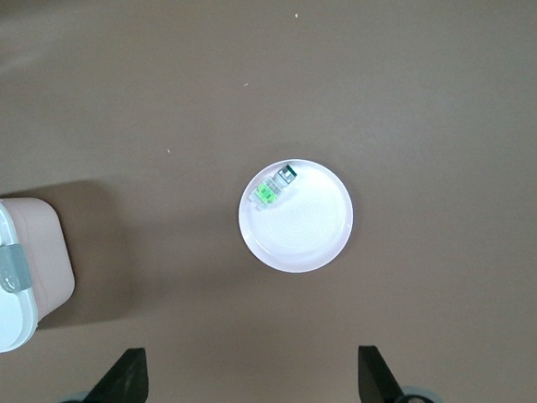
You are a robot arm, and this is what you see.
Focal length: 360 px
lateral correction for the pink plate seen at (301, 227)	Right.
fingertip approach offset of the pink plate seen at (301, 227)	0.434 m.
